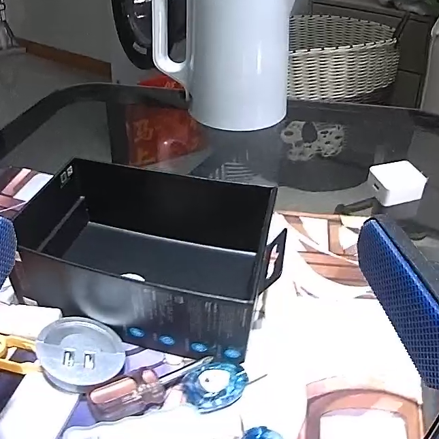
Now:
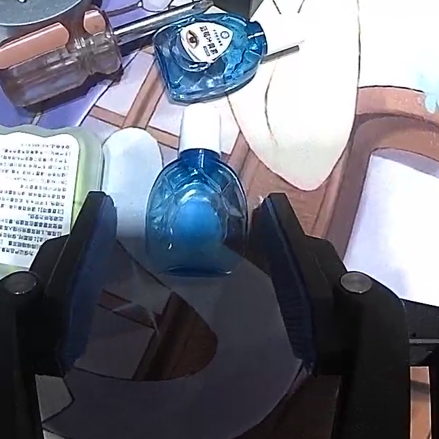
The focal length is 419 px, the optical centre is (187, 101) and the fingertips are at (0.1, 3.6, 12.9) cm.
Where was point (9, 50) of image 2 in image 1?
[100, 395]
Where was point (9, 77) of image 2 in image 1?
[99, 409]
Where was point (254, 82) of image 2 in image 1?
[242, 396]
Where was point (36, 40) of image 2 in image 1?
[117, 389]
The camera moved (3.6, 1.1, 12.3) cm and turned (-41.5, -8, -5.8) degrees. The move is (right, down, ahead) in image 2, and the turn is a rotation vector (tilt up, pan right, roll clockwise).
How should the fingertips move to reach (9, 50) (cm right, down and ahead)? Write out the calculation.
Same point in image 1: (100, 395)
Lens distortion: too large to triangulate
Depth by eye ≈ 13.6 cm
Right of the camera ≈ -6.2 cm
Down from the camera ≈ -1.8 cm
Offset = (right, down, depth) − fingertips = (-6.2, -1.8, 13.6) − (0.1, 3.6, 12.9) = (-6.3, -5.4, 0.7) cm
Would closing now pinch that exact spot? no
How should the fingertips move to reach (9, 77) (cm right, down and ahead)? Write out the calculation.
Same point in image 1: (99, 409)
Lens distortion: too large to triangulate
Depth by eye ≈ 13.5 cm
Right of the camera ≈ -6.1 cm
Down from the camera ≈ -0.8 cm
Offset = (right, down, depth) − fingertips = (-6.1, -0.8, 13.5) − (0.1, 3.6, 12.9) = (-6.2, -4.4, 0.6) cm
Would closing now pinch that exact spot? no
